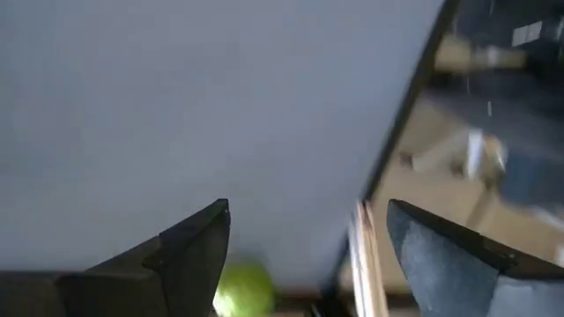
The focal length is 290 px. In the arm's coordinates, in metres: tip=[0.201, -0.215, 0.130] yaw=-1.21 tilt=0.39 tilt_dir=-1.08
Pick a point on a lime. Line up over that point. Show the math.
Lime: at (244, 288)
Going straight down, the gripper lands at: (233, 138)
Offset right in the picture ≈ -0.004 m
Offset up in the picture ≈ -0.125 m
Picture right, in the arm's axes = (cos(yaw), sin(yaw)) = (cos(-1.21), sin(-1.21)) = (0.353, -0.936)
Picture up, in the arm's axes = (-sin(yaw), cos(yaw)) = (0.936, 0.353)
Move = offset right × picture right + offset up × picture up = -0.004 × (0.353, -0.936) + (-0.125) × (0.936, 0.353) = (-0.118, -0.040) m
Target = tip + move = (0.201, -0.215) + (-0.118, -0.040) = (0.083, -0.255) m
Length of the move = √((-0.118)² + (-0.040)²) = 0.125 m
Already lined up (within 0.02 m)? 0.125 ≥ 0.02, so no
